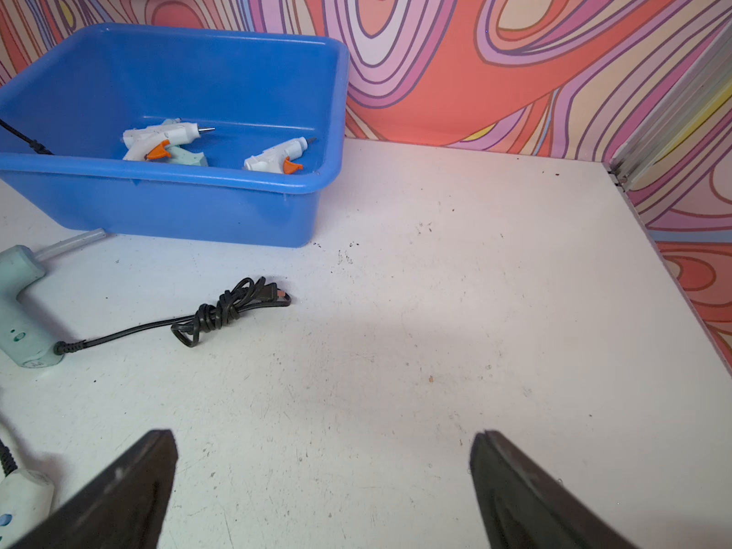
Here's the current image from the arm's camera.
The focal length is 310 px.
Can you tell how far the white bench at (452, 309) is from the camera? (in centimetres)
37.8 cm.
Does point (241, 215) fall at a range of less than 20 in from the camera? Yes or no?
Yes.
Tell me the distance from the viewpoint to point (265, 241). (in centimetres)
38.2 cm.
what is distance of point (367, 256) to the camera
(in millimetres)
403 mm.
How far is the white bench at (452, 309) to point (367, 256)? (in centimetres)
11.9 cm.
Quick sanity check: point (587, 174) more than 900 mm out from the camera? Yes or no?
No.
